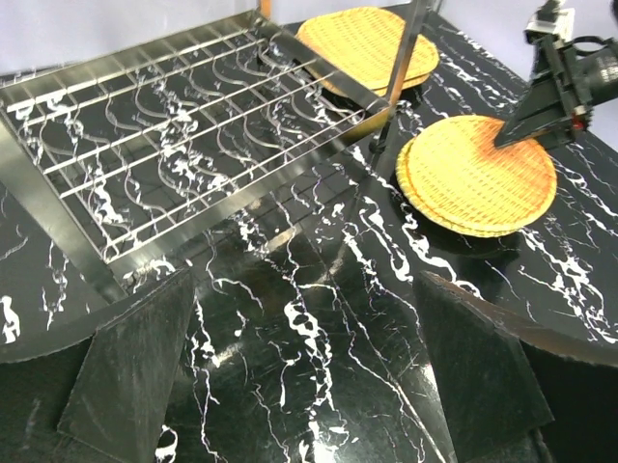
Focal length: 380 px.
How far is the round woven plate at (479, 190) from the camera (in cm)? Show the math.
Physical span ≈ 17.8 cm
Opposite edges: (413, 141), (542, 214)
Apparent span = √((542 − 413)² + (214 − 141)²) = 148 px
Depth = focal length × physical span ÷ apparent span = 380 × 17.8 ÷ 148 = 45.7 cm
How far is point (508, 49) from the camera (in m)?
0.69
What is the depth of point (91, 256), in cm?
29.5
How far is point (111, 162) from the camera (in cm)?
46.8
